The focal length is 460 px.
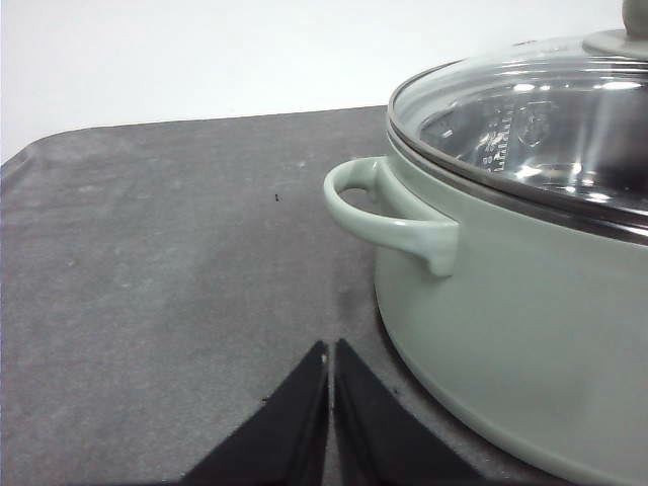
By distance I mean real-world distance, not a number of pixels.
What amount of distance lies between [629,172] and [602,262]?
238 mm

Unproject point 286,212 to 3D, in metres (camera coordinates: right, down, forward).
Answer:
(-0.050, -0.030, 0.448)

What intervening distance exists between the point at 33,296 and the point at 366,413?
1.162 feet

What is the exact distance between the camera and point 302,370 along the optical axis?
10.8 centimetres

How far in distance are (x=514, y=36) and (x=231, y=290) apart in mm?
610

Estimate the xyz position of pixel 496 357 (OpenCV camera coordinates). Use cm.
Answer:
(6.3, 4.6, 18.3)

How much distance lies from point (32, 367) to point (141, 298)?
79 millimetres

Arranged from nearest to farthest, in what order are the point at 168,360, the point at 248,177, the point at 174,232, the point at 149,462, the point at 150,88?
1. the point at 149,462
2. the point at 168,360
3. the point at 174,232
4. the point at 248,177
5. the point at 150,88

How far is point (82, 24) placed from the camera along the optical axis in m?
0.617

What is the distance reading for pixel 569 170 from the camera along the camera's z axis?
338 millimetres

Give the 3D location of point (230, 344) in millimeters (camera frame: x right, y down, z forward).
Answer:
(-70, 67, 300)

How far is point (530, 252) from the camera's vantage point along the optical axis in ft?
0.506

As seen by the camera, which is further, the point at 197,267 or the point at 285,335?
the point at 197,267

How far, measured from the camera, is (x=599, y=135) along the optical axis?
0.326 metres

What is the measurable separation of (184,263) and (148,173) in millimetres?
213

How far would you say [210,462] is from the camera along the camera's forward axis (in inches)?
2.89

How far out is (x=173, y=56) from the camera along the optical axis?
653mm

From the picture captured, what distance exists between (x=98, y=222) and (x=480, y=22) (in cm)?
59.0

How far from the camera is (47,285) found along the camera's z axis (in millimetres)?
362

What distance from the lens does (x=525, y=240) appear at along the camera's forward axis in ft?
0.504

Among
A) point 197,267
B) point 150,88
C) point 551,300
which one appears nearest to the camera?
point 551,300

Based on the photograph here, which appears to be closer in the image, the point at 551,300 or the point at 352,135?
the point at 551,300

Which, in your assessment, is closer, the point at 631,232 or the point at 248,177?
the point at 631,232
